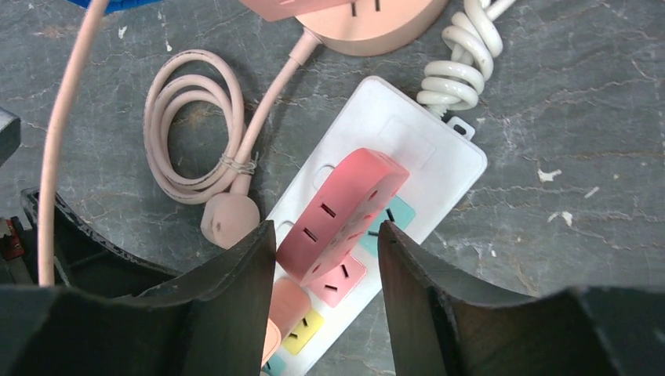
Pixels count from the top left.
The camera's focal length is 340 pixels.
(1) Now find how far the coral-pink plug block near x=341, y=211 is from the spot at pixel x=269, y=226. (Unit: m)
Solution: 0.029 m
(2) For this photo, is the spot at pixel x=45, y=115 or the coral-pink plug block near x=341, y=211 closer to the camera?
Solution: The coral-pink plug block near x=341, y=211
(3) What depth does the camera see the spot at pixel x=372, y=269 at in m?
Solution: 0.187 m
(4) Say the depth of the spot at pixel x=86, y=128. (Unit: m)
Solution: 0.285 m
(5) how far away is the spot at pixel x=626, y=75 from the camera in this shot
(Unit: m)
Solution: 0.169 m
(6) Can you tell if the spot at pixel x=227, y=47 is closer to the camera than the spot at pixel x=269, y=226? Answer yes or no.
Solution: No
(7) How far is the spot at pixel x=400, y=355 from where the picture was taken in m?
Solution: 0.101 m
